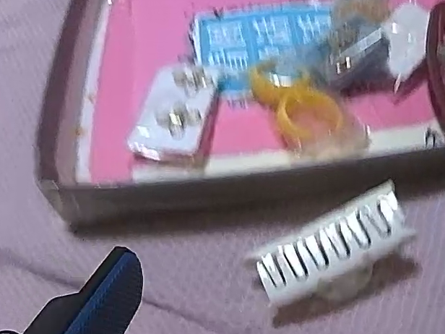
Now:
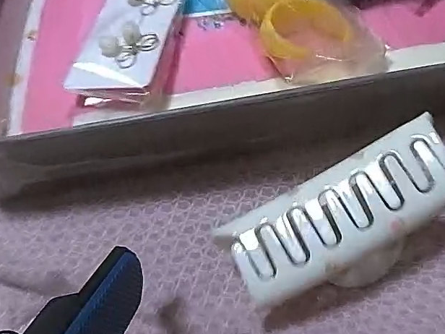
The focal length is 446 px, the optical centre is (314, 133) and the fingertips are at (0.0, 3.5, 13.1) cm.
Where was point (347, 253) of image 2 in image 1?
[332, 274]
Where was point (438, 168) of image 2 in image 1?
[395, 219]
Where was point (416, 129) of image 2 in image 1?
[381, 191]
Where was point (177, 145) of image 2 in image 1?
[214, 197]
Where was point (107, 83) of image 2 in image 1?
[163, 148]
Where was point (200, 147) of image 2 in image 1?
[231, 198]
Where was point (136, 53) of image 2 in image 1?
[184, 127]
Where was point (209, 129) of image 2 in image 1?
[238, 187]
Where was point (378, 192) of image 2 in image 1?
[354, 234]
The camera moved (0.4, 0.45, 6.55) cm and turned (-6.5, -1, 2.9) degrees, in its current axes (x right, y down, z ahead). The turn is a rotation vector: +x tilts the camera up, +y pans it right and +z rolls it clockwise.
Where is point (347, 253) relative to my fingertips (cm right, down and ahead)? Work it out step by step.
In image 1: (332, 274)
Lens distortion: too large to triangulate
Depth ~ 11.5 cm
Right of the camera = (x - centre x) * depth / focal length = (347 - 314) * 11.5 / 446 = 0.9 cm
Down from the camera = (y - centre y) * depth / focal length = (253 - 133) * 11.5 / 446 = 3.1 cm
Offset = (right, down, depth) - fingertips = (0.9, 3.1, 11.5) - (0.0, 3.5, 13.1) = (0.9, -0.4, -1.6) cm
Between the fingers? yes
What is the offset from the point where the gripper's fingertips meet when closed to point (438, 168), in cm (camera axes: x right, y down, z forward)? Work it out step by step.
In image 1: (395, 219)
Lens distortion: small
Corrected for the turn = (395, 219) rotated by (6.5, 1, -2.9) degrees = (405, 163)
Shift in x = 405 - 438 = -33 px
Pixels from centre = 405 - 314 = 91 px
Depth = (focal length * move right - pixels from centre * move ahead) / shift = (446 * 0.4 - 91 * 6.55) / (-33) = (178.4 - 596.05) / (-33) = -417.65 / (-33) = 12.7 cm
Right of the camera ~ 3.7 cm
Down from the camera ~ 1.0 cm
Offset = (right, down, depth) - fingertips = (3.7, 1.0, 12.7) - (0.0, 3.5, 13.1) = (3.7, -2.5, -0.4) cm
Between the fingers? no
